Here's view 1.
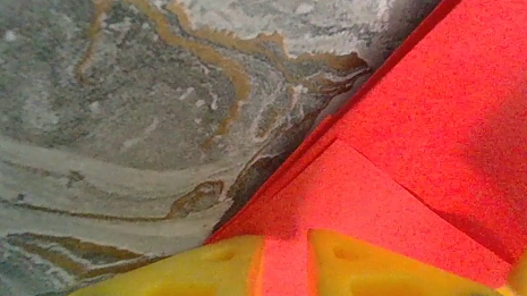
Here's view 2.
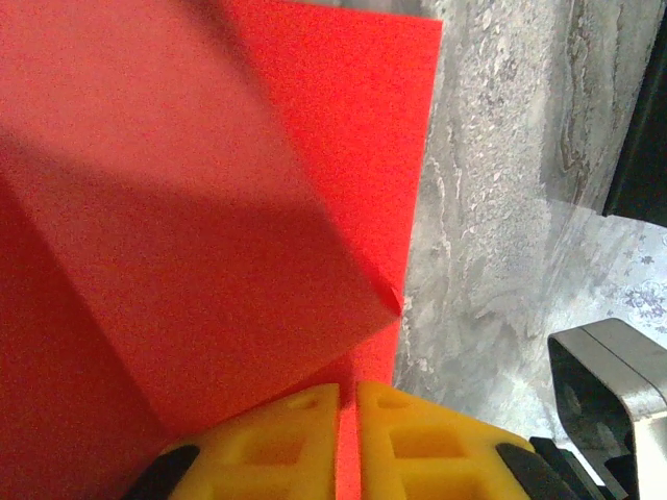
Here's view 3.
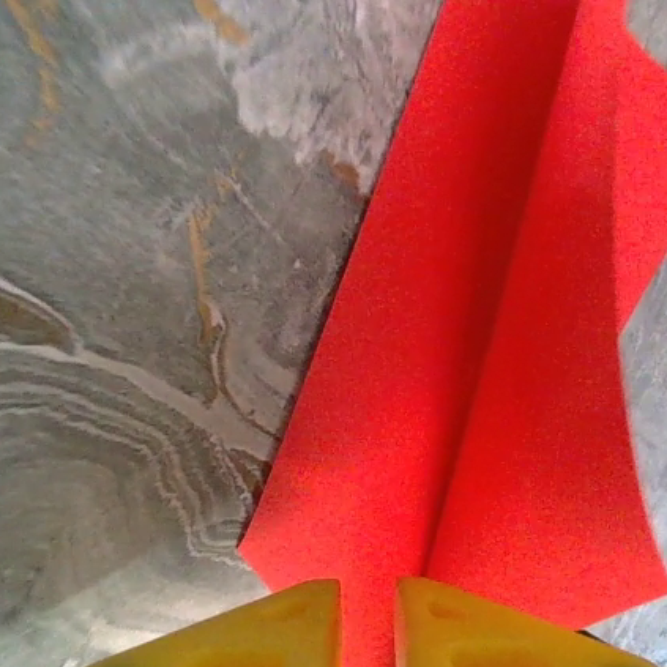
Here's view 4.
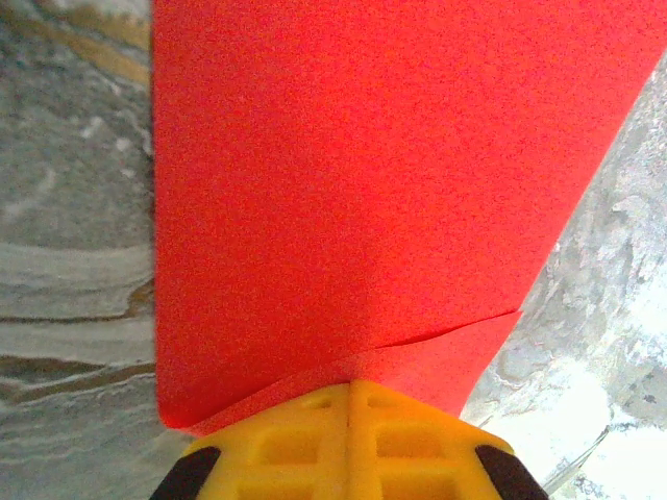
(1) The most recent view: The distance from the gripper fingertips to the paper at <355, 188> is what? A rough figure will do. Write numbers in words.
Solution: Fifty-four millimetres
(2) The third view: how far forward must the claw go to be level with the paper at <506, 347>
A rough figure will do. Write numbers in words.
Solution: Thirty-five millimetres
